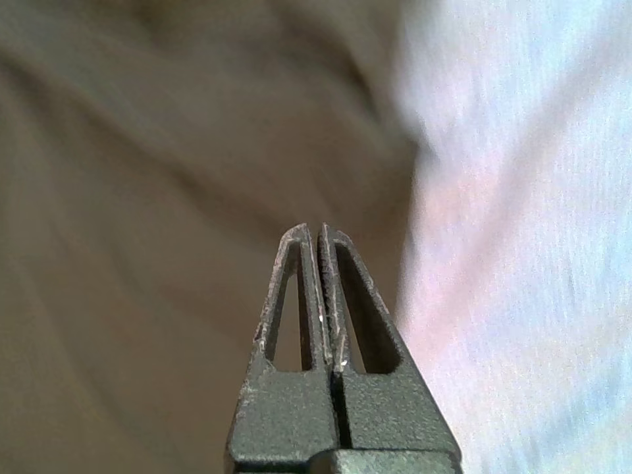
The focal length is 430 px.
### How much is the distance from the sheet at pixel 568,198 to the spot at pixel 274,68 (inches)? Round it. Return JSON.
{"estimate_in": 6}

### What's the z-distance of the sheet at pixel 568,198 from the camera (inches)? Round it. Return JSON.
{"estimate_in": 8}

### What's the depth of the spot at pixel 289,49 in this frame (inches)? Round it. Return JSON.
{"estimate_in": 8}

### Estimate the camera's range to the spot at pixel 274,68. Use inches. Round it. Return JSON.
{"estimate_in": 8}

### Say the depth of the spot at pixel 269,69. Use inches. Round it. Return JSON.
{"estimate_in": 8}

